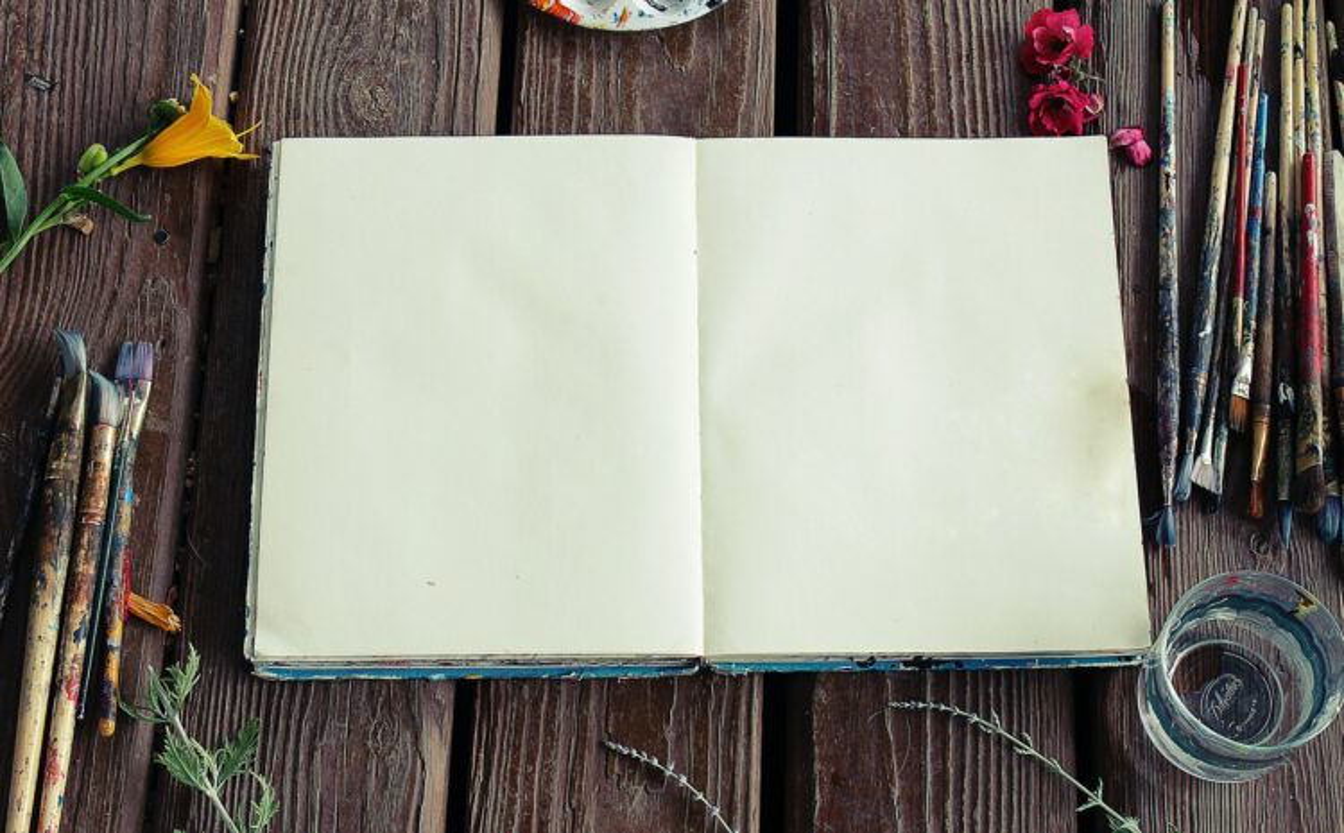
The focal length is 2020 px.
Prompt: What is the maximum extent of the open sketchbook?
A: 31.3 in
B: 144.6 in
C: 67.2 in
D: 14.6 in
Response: D

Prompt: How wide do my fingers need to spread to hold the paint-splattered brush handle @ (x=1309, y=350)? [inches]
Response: 0.4 in

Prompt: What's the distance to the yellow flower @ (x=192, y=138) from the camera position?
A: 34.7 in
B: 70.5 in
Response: A

